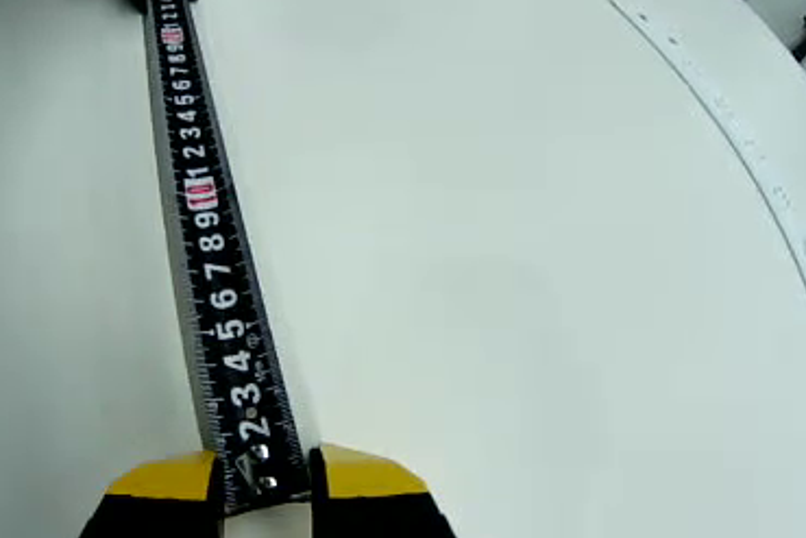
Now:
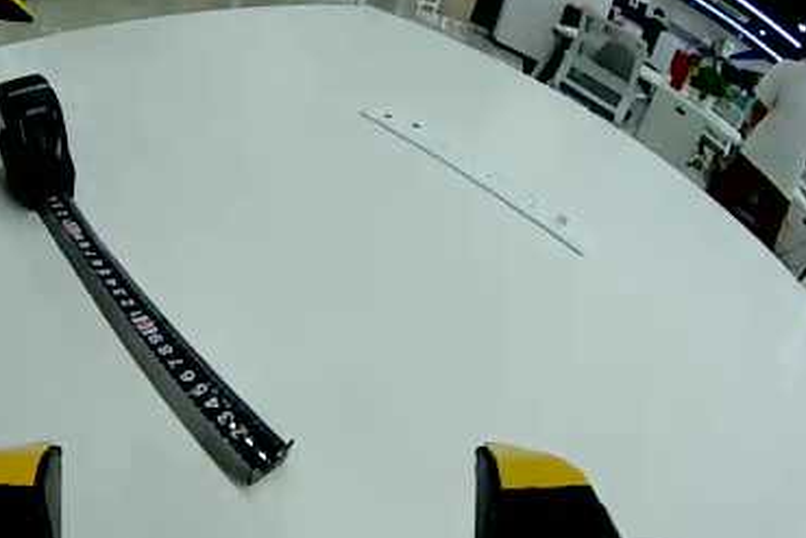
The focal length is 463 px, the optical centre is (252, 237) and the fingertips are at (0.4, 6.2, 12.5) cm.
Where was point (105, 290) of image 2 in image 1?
[168, 125]
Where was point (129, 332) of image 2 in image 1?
[171, 198]
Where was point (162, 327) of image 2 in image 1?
[224, 203]
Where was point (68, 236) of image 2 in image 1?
[159, 42]
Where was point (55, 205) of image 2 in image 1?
[165, 6]
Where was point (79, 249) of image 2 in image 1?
[165, 62]
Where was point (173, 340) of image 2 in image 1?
[230, 230]
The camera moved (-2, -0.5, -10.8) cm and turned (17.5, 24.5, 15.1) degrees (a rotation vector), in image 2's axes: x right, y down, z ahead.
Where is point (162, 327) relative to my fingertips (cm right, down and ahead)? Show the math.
Match in image 1: (224, 203)
Lens distortion: small
Without the rotation = (224, 203) rotated by (-17.5, -24.5, -15.1) degrees = (14, 392)
Parallax in x = 14 - 162 = -148 px
Pixels from centre = 14 - 252 = -238 px
Depth = (focal length · move right - pixels from centre · move ahead) / parallax = (463 · (-2) - (-238) · (-10.8)) / (-148) = (-926 - 2570.4) / (-148) = -3496.4 / (-148) = 23.6 cm
Right of the camera ≈ -4.7 cm
Down from the camera ≈ 4.7 cm
From the fingertips = (right, down, depth) - fingertips = (-4.7, 4.7, 23.6) - (0.4, 6.2, 12.5) = (-5.1, -1.5, 11.1) cm
Would the fingertips close on that exact spot? no
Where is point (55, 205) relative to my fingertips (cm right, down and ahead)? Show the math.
Match in image 1: (165, 6)
Lens distortion: large, but it mostly cancels out here
Without the rotation = (165, 6) rotated by (-17.5, -24.5, -15.1) degrees = (-101, 195)
Parallax in x = -101 - 55 = -156 px
Pixels from centre = -101 - 252 = -353 px
Depth = (focal length · move right - pixels from centre · move ahead) / parallax = (463 · (-2) - (-353) · (-10.8)) / (-156) = (-926 - 3812.4) / (-156) = -4738.4 / (-156) = 30.4 cm
Right of the camera ≈ -13.9 cm
Down from the camera ≈ -2.2 cm
From the fingertips = (right, down, depth) - fingertips = (-13.9, -2.2, 30.4) - (0.4, 6.2, 12.5) = (-14.3, -8.4, 17.9) cm
Would the fingertips close on that exact spot? no
